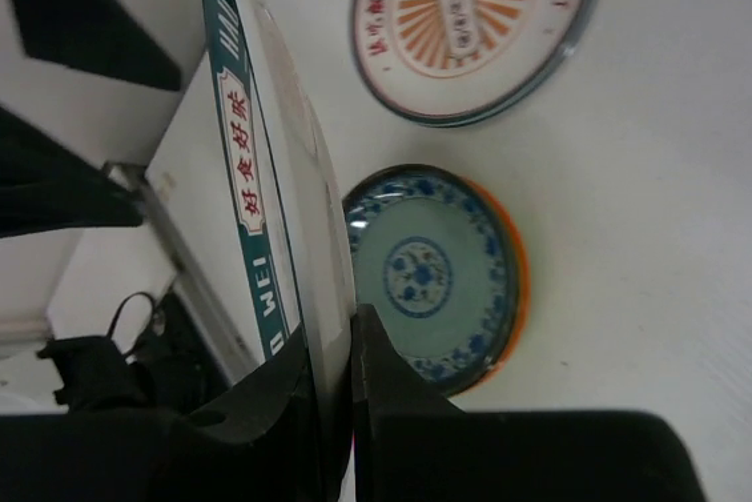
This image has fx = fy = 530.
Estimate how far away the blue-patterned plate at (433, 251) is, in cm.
34.8
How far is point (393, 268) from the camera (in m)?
0.361
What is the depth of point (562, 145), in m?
0.320
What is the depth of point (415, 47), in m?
0.378
